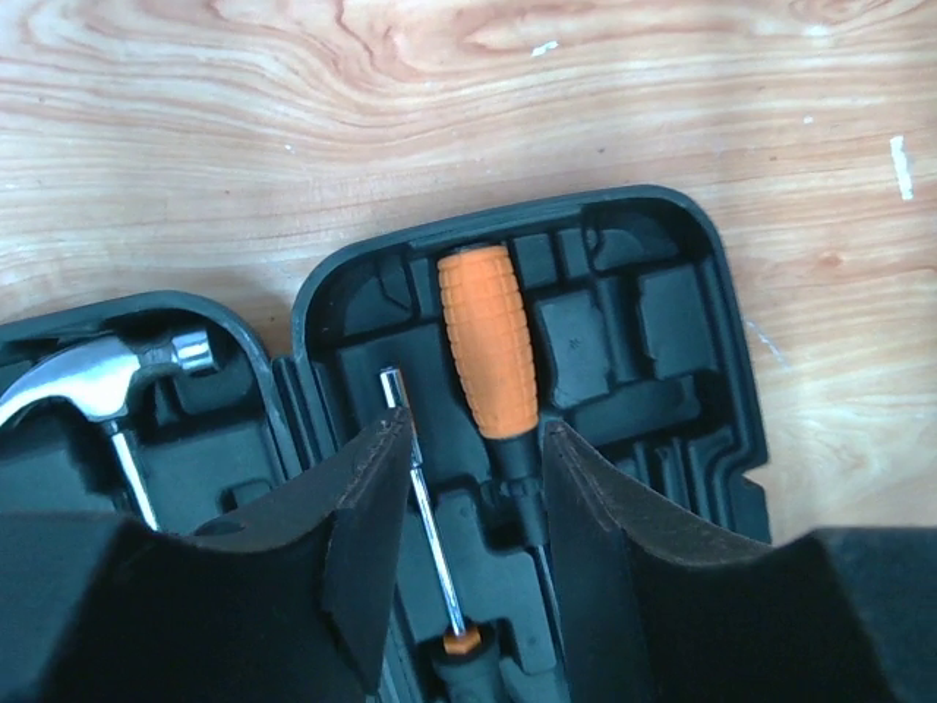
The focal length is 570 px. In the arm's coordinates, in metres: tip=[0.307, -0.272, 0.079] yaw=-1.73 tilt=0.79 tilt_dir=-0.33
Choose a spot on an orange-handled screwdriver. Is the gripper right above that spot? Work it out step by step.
Orange-handled screwdriver: pixel (488, 344)
Where the gripper would land: (451, 396)
Gap right in the image ≈ 0.009 m
Gap up in the image ≈ 0.020 m
Image right, in the arm's axes = (cos(yaw), sin(yaw)) = (cos(-1.73), sin(-1.73)) = (-0.159, -0.987)
Image up, in the arm's axes = (-sin(yaw), cos(yaw)) = (0.987, -0.159)
Move = gap right · image right + gap up · image up = 0.009 · (-0.159, -0.987) + 0.020 · (0.987, -0.159) = (0.018, -0.012) m
New position = tip + move = (0.307, -0.272) + (0.018, -0.012) = (0.325, -0.284) m
Distance to move = √(0.018² + (-0.012)²) = 0.022 m
Lined up (within 0.02 m)? 0.022 ≥ 0.02, so no
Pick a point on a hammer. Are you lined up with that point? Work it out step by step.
Hammer: pixel (103, 382)
Where the gripper would land: (451, 396)
Gap right in the image ≈ -0.108 m
Gap up in the image ≈ 0.007 m
Image right, in the arm's axes = (cos(yaw), sin(yaw)) = (cos(-1.73), sin(-1.73)) = (-0.159, -0.987)
Image up, in the arm's axes = (-sin(yaw), cos(yaw)) = (0.987, -0.159)
Move = gap right · image right + gap up · image up = -0.108 · (-0.159, -0.987) + 0.007 · (0.987, -0.159) = (0.024, 0.105) m
New position = tip + move = (0.307, -0.272) + (0.024, 0.105) = (0.331, -0.167) m
Distance to move = √(0.024² + 0.105²) = 0.108 m
Lined up (within 0.02 m)? 0.108 ≥ 0.02, so no
